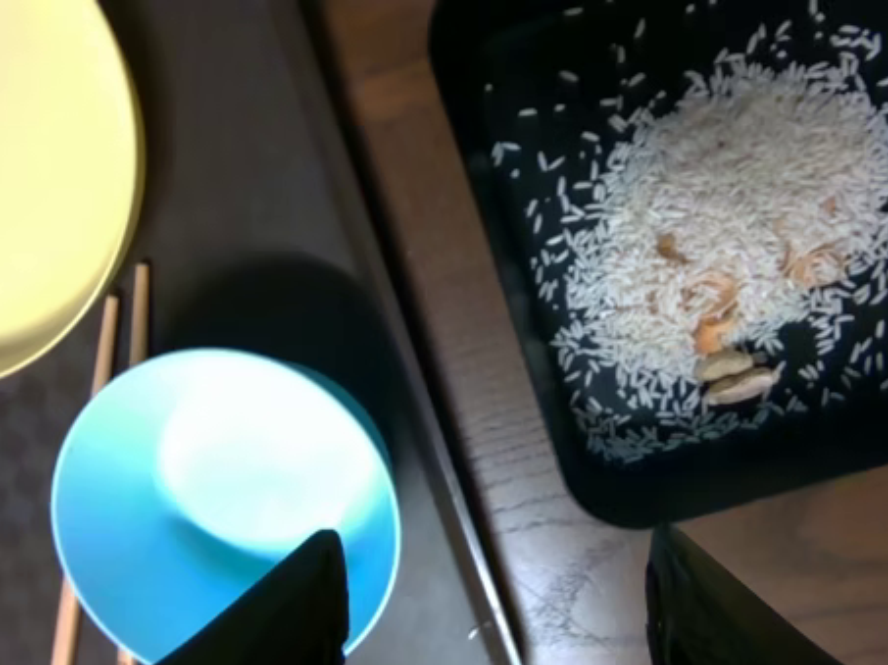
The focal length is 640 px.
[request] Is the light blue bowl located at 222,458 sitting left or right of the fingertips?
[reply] Left for the light blue bowl located at 222,458.
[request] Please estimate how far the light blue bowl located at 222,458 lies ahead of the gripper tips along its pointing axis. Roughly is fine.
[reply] Roughly 0.14 m ahead of the tips.
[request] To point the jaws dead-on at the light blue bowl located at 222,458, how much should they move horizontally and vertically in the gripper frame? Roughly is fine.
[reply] It's 0.11 m left and 0.07 m down.
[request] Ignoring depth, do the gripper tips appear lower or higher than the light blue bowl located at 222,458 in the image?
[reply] In the image, the gripper tips appear lower than the light blue bowl located at 222,458.
